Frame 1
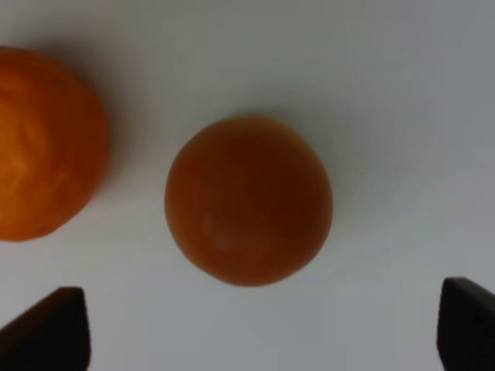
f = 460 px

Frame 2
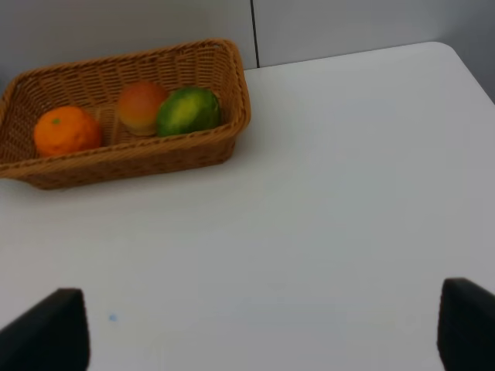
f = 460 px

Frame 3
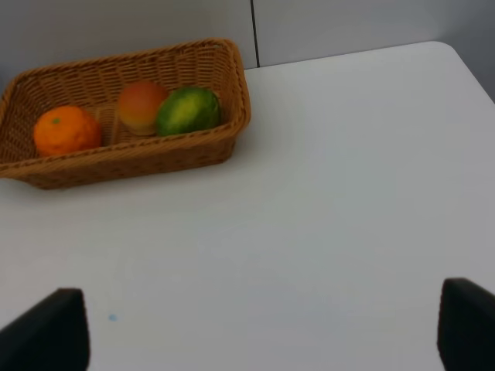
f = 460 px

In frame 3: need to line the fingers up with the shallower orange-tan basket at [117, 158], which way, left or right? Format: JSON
{"answer": "left"}

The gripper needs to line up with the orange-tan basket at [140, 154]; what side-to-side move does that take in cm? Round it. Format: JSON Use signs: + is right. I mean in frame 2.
{"right_cm": -11}

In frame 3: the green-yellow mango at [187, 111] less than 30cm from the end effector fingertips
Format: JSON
{"answer": false}

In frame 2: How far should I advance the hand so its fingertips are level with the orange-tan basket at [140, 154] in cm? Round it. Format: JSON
{"answer_cm": 36}

